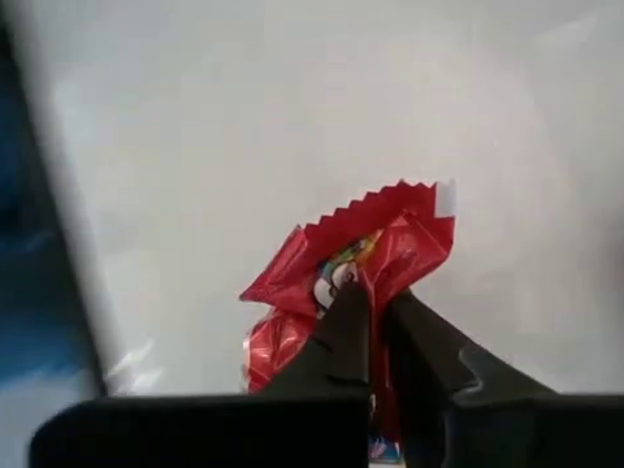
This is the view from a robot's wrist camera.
The spot at <343, 61> is at a depth of 242 mm.
The spot at <546, 51> appears at a camera distance of 211 mm.
The range from the camera to the spot at <161, 133> is 273 mm.
The scene depth at the spot at <460, 39> is 223 mm.
From the lens, the spot at <1, 206> is about 301 mm away.
From where the picture was taken, the spot at <269, 137> is about 253 mm away.
Along the camera's viewing axis, the spot at <176, 21> is 272 mm out.
